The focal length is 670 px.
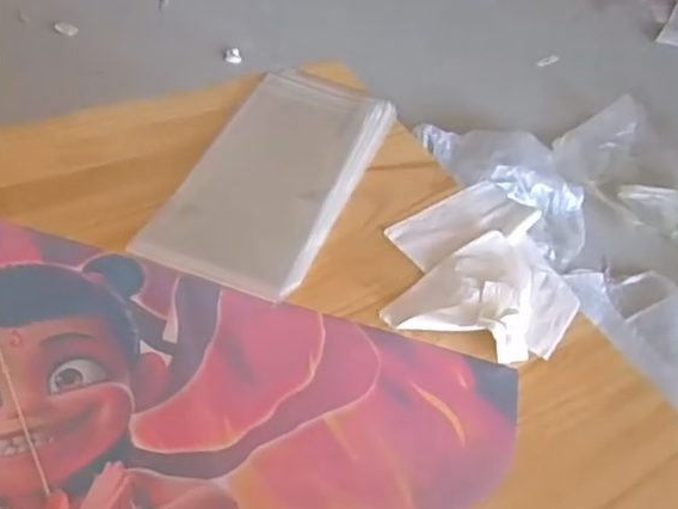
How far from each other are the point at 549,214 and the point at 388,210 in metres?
0.851

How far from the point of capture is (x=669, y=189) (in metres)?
1.509

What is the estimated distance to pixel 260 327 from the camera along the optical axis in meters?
0.560

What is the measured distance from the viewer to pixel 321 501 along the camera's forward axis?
47.3cm

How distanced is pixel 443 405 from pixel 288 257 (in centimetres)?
18.4

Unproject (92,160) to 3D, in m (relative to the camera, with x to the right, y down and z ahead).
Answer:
(-0.251, -0.095, 0.666)

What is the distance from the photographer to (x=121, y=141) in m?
0.686

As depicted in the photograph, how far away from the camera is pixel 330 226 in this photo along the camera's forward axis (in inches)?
25.32

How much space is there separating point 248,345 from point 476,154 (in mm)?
1042

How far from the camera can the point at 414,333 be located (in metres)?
0.583

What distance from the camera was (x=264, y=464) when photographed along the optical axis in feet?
1.585

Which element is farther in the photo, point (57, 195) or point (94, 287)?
point (57, 195)

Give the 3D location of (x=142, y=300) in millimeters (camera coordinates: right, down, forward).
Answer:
(-167, 39, 559)

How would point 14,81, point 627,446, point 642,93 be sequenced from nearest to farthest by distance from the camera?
point 627,446, point 14,81, point 642,93

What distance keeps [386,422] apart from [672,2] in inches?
79.98

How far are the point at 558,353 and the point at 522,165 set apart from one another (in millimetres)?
896

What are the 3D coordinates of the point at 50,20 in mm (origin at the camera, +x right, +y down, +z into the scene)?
(-729, -591, 1652)

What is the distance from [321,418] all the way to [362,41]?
148.6 centimetres

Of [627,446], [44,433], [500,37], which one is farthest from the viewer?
[500,37]

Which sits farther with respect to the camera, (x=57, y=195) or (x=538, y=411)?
(x=57, y=195)

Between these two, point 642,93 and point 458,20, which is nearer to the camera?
point 642,93

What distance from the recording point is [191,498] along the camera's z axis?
0.457m

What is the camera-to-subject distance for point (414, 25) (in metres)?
1.897
